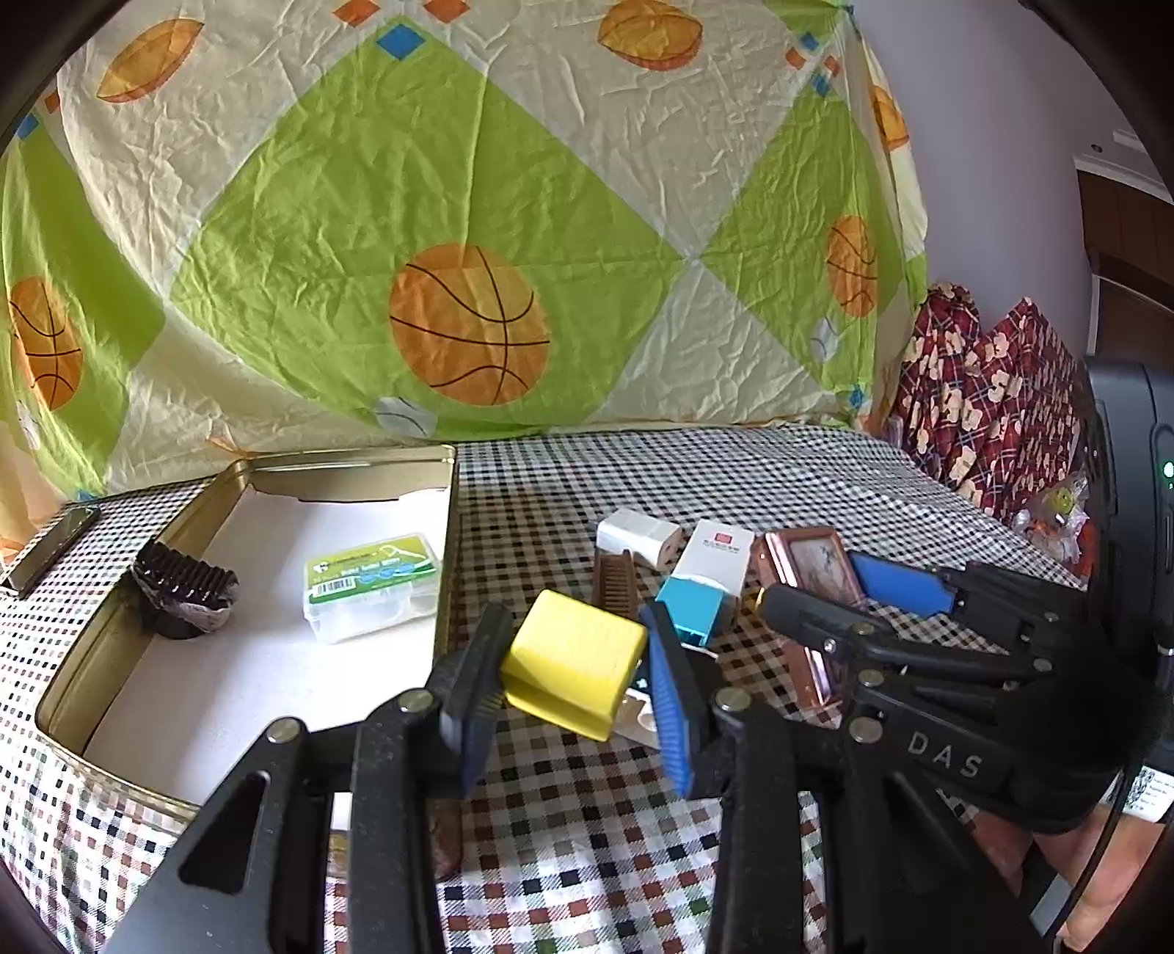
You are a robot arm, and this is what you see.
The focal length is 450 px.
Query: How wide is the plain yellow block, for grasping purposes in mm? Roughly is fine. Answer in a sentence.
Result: The physical width of the plain yellow block comes out to 28 millimetres.
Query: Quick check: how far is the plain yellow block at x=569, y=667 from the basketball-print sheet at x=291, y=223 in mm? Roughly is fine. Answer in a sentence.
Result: The direct distance between the plain yellow block at x=569, y=667 and the basketball-print sheet at x=291, y=223 works out to 416 millimetres.
